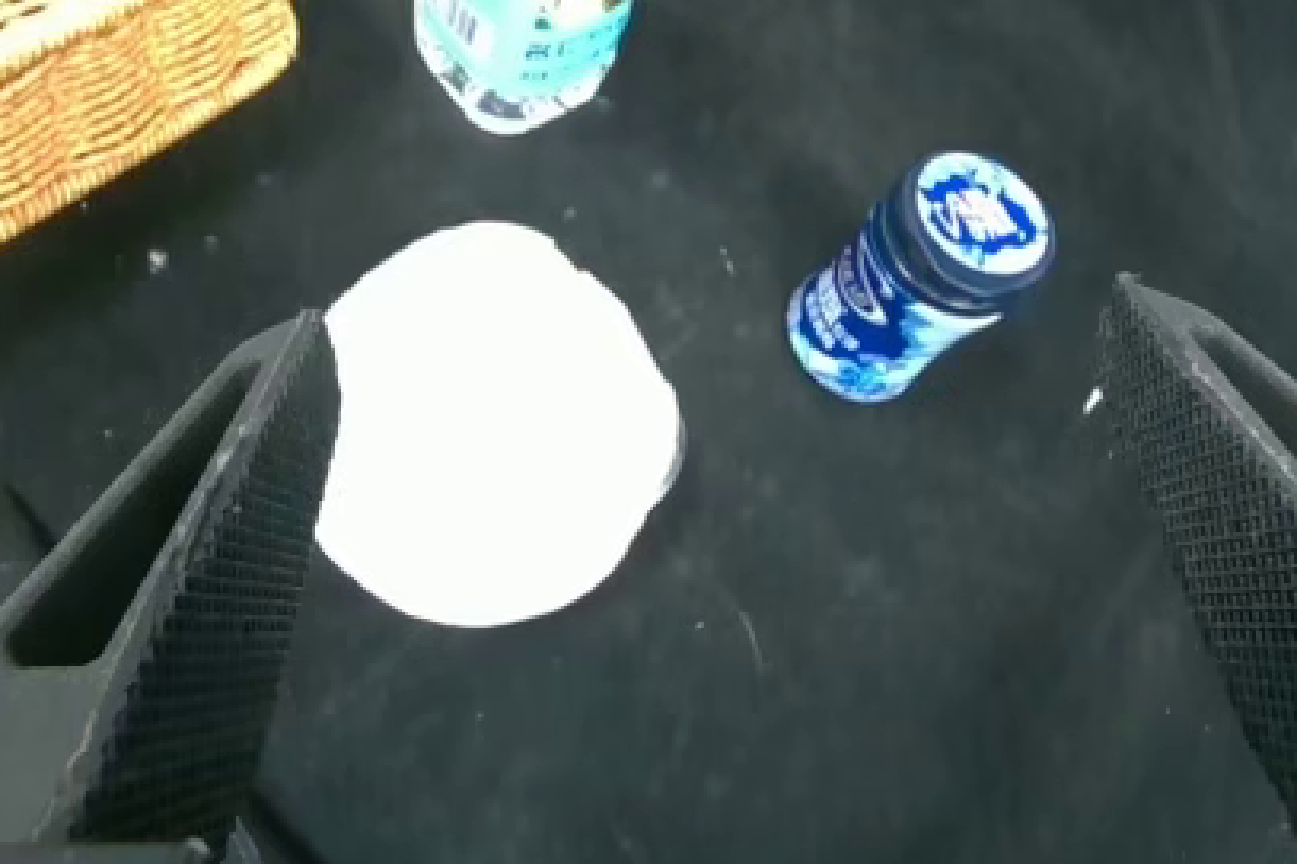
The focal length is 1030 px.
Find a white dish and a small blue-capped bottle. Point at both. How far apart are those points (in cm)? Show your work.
White dish: pixel (498, 425), depth ≈ 27.2 cm
Small blue-capped bottle: pixel (925, 282), depth ≈ 28.2 cm
Offset in the image plane ≈ 12.2 cm
Depth offset = 28.2 − 27.2 = 1.0 cm
Distance = √(offset in the image plane² + depth offset²) = √(12.2² + 1.0²) = 12.2 cm
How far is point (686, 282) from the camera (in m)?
0.339
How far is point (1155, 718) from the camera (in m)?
0.323
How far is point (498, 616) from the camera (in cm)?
27.3
